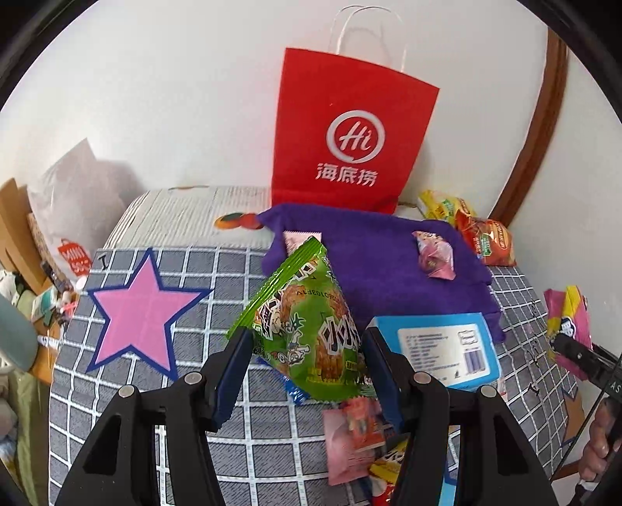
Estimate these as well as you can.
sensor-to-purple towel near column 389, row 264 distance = 34.7 cm
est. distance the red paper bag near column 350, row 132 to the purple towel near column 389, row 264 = 20.2 cm
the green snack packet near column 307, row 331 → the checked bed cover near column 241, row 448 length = 15.6 cm
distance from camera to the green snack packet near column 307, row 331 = 10.2 cm
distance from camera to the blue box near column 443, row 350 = 19.5 cm
